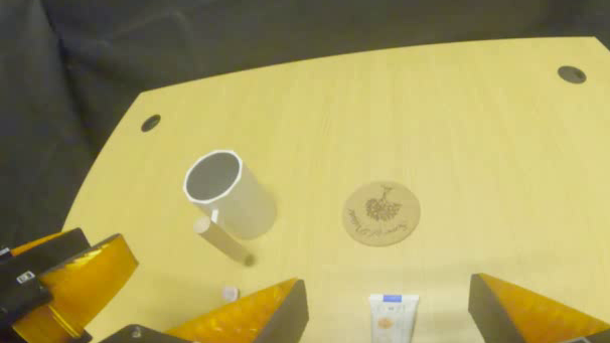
What's the distance from my viewpoint to point (429, 159) in millimetres?
423
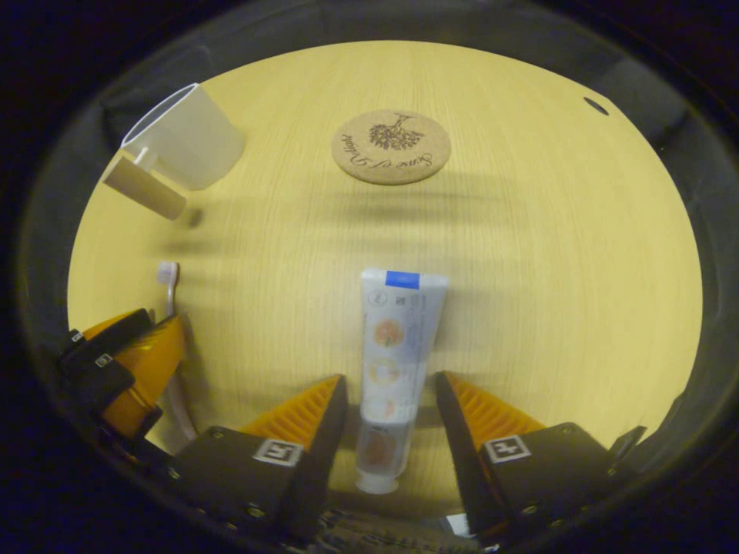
What's the distance from my viewpoint to point (290, 153) in millimetres?
181
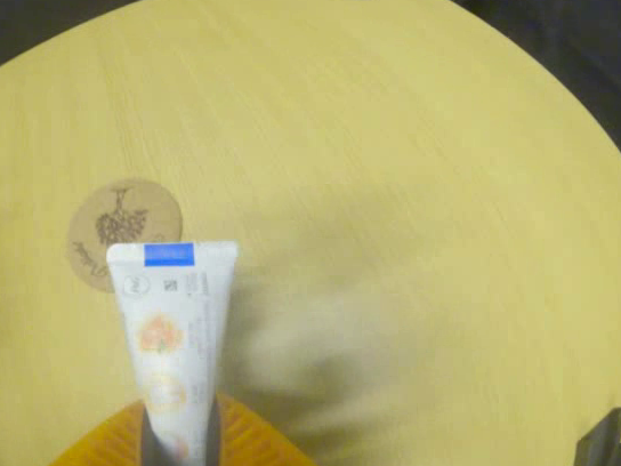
What's the distance from my viewpoint to the round brown coaster located at (120, 225) in millimetres?
240
